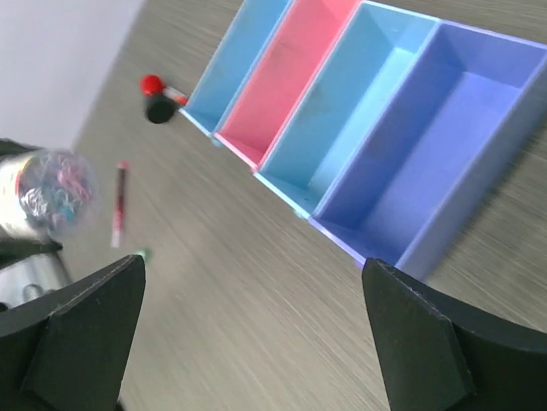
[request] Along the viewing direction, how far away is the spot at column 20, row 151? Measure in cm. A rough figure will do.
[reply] 26 cm
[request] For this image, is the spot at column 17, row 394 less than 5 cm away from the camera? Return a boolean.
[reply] false
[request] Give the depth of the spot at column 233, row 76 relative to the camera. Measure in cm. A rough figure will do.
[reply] 45 cm
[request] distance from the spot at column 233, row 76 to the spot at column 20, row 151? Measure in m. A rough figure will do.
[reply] 0.25 m
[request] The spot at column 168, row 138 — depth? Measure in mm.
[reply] 574 mm
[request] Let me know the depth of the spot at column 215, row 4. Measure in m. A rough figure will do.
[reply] 0.58 m
